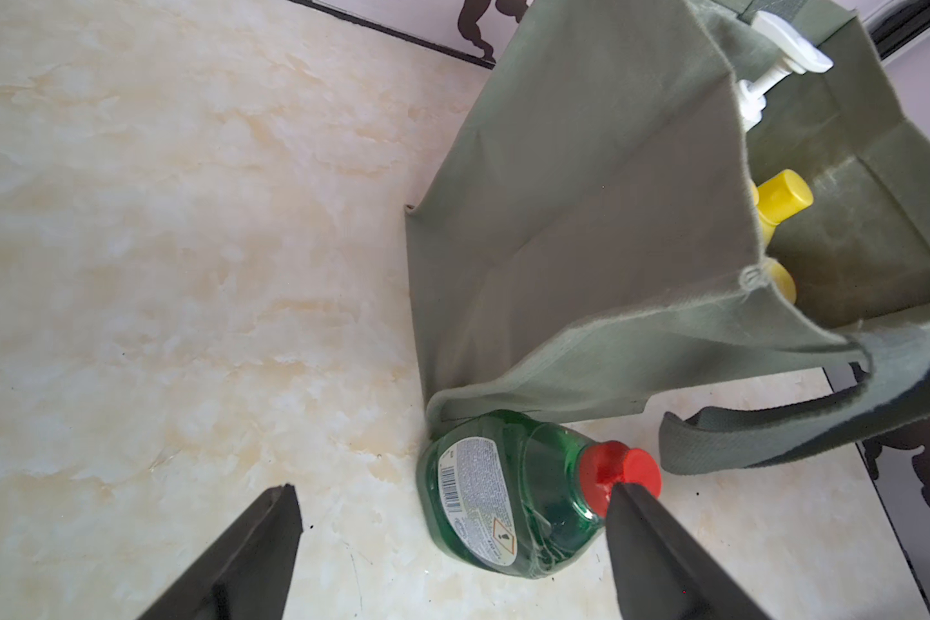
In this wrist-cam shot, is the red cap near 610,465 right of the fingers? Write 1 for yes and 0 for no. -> 1
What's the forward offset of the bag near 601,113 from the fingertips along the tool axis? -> Roughly 17.0 centimeters ahead of the tips.
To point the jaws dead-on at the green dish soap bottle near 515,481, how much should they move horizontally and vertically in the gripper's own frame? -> Move the gripper 3.5 centimeters to the right and 11.0 centimeters down.
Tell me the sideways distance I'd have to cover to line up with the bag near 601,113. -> Should be 7.8 centimeters to the right.
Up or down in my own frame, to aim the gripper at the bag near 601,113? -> In the gripper's frame, the vertical direction toward the bag near 601,113 is up.
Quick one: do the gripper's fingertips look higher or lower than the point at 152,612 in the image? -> The gripper's fingertips are higher in the image.
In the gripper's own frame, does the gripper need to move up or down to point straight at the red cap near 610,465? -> In the tool frame, pointing straight at the red cap near 610,465 requires the gripper to move down.
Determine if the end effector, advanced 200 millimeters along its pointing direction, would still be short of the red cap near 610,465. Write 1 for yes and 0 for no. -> 0
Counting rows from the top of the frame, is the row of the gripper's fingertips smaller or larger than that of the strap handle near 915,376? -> The row number is larger for the gripper's fingertips.
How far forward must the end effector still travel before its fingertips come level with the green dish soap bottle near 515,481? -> Estimated 9.5 centimeters.
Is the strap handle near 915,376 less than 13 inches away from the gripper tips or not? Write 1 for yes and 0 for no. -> 1
